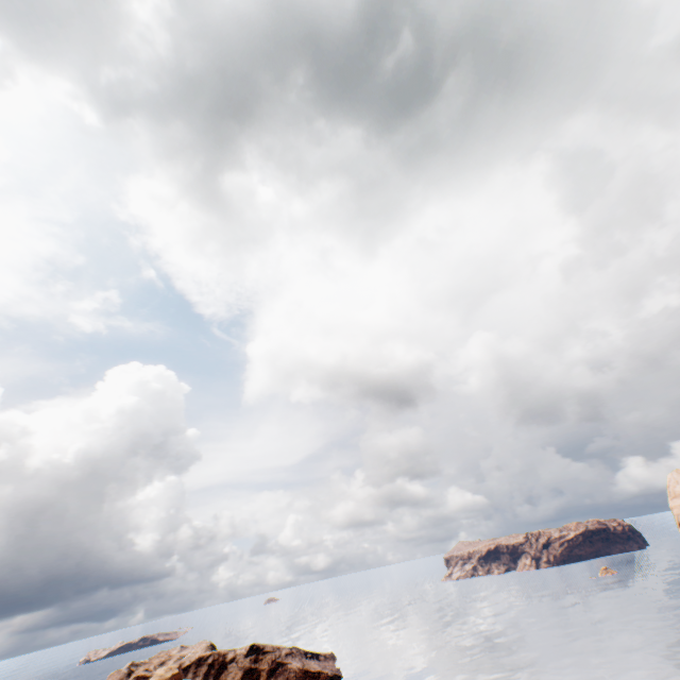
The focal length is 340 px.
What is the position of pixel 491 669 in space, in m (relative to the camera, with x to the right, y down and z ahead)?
(29.06, 63.31, 65.25)

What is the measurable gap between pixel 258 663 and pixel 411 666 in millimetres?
34860

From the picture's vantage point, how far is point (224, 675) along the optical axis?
7750 cm

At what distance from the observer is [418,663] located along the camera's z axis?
251 ft

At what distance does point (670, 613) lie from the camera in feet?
243

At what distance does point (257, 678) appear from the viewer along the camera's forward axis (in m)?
76.2

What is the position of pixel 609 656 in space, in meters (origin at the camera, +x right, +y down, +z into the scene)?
(48.00, 56.33, 60.59)

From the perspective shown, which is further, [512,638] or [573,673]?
[512,638]

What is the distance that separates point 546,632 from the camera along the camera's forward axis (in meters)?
78.5

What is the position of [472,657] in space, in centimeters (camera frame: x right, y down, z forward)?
(2860, 6856, 7350)

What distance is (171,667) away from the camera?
74.3m

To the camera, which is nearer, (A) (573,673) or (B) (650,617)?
(A) (573,673)

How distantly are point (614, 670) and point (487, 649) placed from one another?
28.4 m

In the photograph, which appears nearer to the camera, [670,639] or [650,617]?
[670,639]

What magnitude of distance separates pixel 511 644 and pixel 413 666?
22.4 meters

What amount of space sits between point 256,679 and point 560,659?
6331cm

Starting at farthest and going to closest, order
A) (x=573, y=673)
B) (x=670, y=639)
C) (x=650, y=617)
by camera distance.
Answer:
(x=650, y=617) → (x=670, y=639) → (x=573, y=673)

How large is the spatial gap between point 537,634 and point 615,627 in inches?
632

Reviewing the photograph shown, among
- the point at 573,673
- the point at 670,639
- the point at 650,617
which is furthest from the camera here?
the point at 650,617

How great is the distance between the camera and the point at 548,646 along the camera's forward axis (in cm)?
7044

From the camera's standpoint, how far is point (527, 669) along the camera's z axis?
204 ft

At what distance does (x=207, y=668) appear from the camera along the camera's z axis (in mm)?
78250

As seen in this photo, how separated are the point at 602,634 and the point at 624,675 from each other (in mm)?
21597
